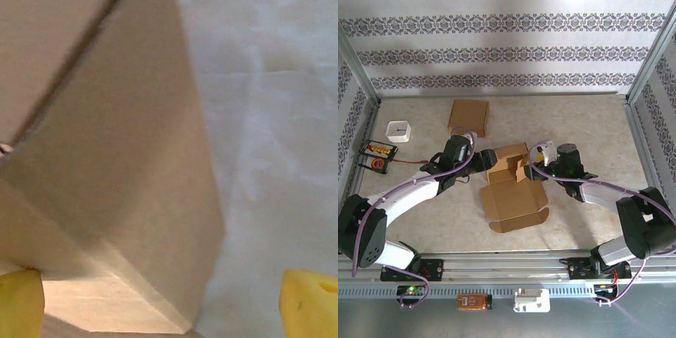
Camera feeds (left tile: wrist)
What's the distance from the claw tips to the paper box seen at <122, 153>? The straight-line distance between the gripper tips and the paper box seen at <122, 153> is 0.039m.
